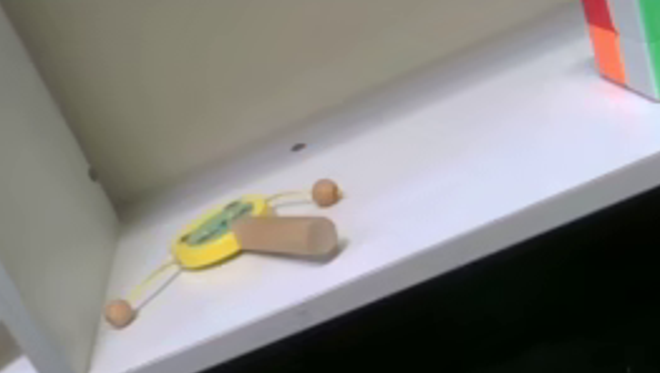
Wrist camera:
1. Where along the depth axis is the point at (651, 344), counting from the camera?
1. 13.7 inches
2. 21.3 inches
1
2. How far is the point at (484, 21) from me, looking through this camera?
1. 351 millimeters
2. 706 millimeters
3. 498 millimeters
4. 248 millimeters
3
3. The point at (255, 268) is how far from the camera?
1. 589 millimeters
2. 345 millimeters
2
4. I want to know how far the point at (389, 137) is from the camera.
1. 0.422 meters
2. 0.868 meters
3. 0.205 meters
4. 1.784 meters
1
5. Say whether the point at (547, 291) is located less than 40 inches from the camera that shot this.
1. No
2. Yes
2
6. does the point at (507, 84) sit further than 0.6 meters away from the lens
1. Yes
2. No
2
